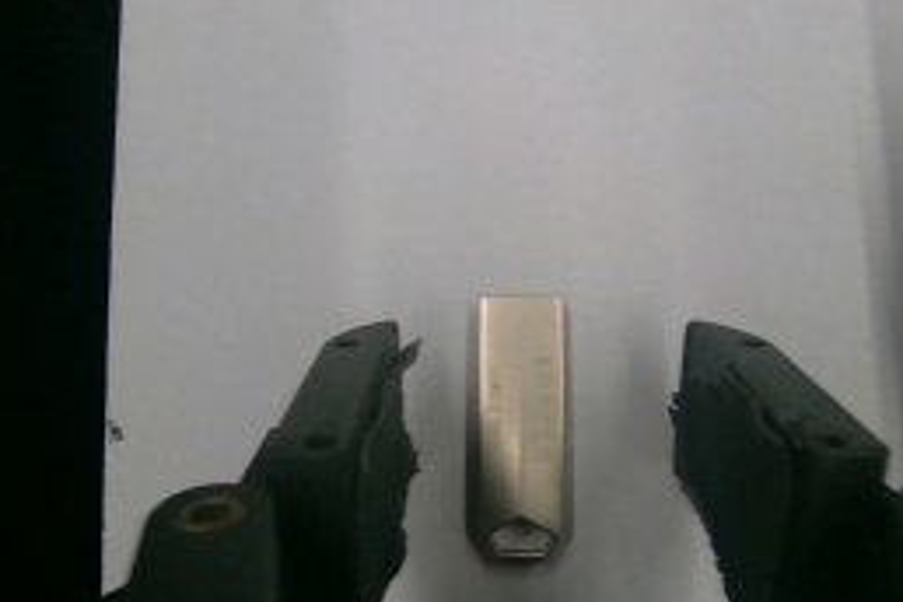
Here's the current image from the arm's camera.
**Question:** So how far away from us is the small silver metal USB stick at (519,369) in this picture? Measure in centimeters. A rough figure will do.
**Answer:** 11 centimeters

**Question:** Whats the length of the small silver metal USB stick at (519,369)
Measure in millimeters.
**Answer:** 38 millimeters

